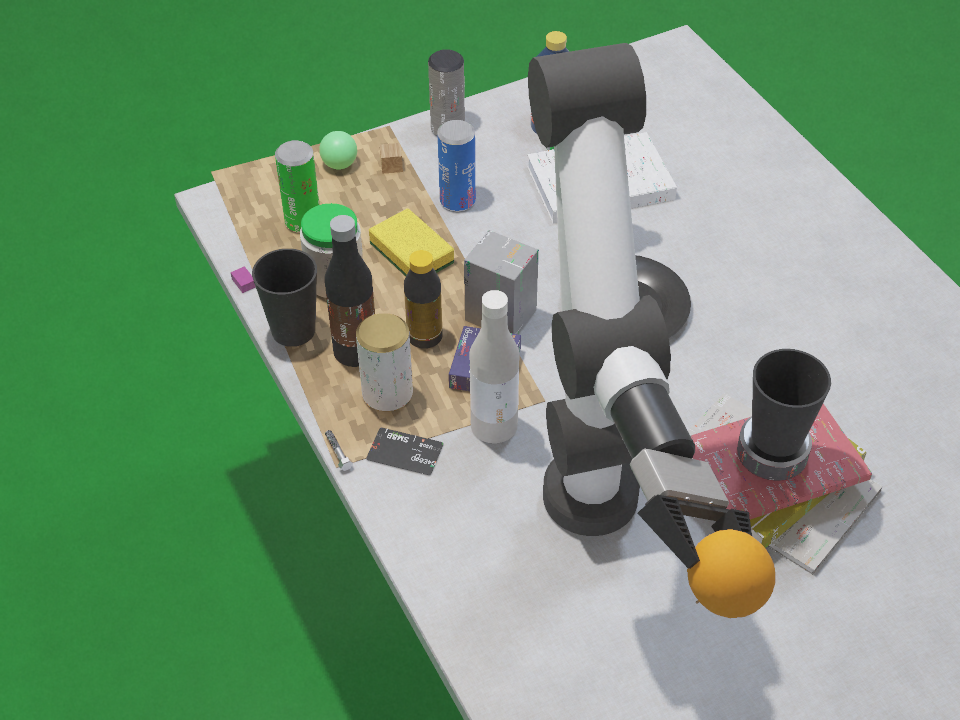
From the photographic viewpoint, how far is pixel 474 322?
6.321ft

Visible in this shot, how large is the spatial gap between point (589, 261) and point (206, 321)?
5.538 feet

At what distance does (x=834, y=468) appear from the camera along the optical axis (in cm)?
170.5

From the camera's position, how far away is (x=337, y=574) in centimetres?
252.6

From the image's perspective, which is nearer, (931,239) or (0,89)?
(931,239)

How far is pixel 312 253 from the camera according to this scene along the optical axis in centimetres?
190.0

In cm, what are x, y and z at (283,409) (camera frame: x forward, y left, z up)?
(277.7, 38.4, -9.7)

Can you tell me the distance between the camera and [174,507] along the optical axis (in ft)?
8.609

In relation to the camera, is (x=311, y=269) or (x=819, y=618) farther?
(x=311, y=269)

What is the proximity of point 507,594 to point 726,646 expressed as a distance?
0.839ft

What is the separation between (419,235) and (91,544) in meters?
0.980

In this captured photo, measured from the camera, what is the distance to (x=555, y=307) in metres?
1.953

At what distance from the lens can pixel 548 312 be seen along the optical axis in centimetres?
194.7

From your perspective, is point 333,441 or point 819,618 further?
point 333,441

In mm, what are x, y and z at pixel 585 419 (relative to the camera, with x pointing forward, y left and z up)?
(1593, -118, -67)

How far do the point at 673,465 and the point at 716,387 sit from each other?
57.2cm

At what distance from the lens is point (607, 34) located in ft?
11.736
